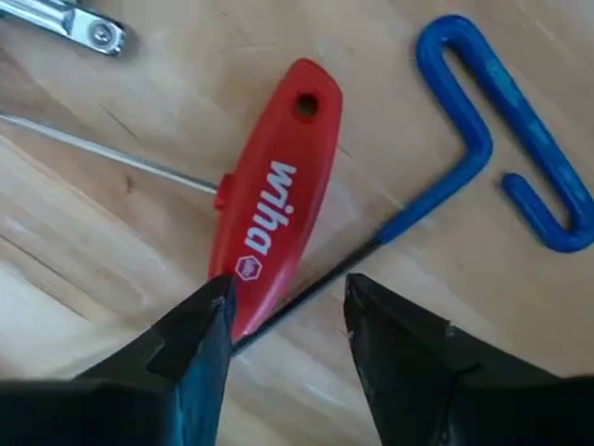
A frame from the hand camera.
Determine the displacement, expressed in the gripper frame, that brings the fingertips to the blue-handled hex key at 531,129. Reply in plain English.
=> Go 6.1 centimeters right, 4.1 centimeters up and 1.0 centimeters forward.
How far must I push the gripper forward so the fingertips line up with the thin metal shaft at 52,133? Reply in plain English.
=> 1.5 centimeters forward.
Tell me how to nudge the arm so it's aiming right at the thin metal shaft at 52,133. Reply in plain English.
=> 6.6 centimeters left and 3.9 centimeters up to line up with the thin metal shaft at 52,133.
